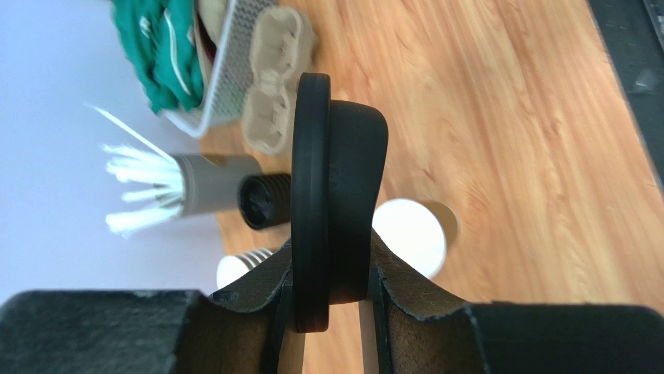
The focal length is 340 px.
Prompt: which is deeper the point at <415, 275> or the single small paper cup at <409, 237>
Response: The single small paper cup at <409, 237>

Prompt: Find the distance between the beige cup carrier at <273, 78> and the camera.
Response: 19.8 in

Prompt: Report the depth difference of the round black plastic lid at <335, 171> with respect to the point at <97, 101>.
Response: -21.3 in

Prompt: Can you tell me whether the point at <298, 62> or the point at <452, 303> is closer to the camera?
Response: The point at <452, 303>

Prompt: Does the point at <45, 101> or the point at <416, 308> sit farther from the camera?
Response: The point at <45, 101>

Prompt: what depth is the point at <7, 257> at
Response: 19.1 in

